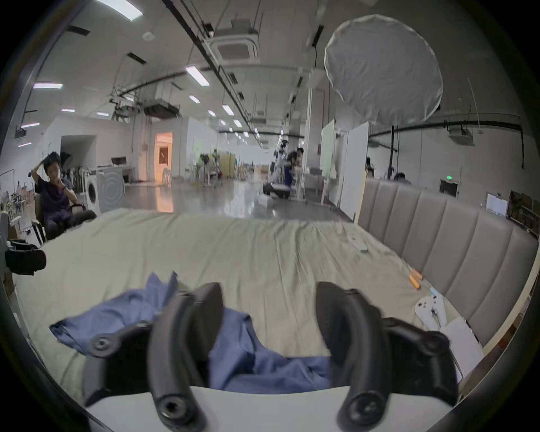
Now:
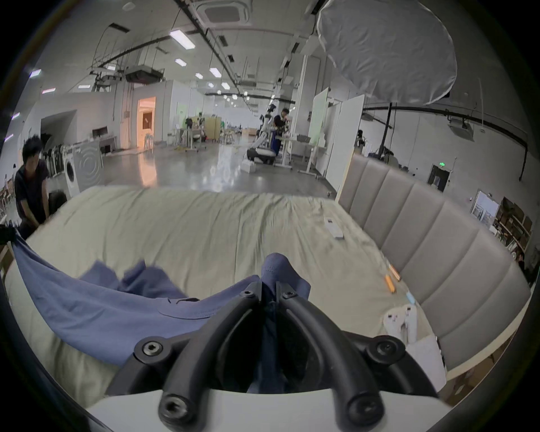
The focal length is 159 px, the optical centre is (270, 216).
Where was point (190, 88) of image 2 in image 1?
[204, 125]
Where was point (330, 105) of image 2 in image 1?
[337, 136]
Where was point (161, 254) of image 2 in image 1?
[208, 267]
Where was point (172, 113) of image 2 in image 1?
[189, 149]
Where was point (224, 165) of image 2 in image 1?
[239, 201]
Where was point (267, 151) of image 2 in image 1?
[282, 186]
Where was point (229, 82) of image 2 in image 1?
[240, 120]
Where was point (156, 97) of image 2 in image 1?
[172, 133]
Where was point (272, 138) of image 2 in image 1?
[285, 173]
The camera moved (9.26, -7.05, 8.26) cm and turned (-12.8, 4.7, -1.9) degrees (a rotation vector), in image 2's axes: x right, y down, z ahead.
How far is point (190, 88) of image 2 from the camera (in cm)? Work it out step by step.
In image 1: (204, 125)
Lens distortion: too large to triangulate
Depth ≈ 520.4 cm
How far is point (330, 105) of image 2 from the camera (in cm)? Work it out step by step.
In image 1: (337, 136)
Lens distortion: too large to triangulate
Depth ≈ 321.9 cm
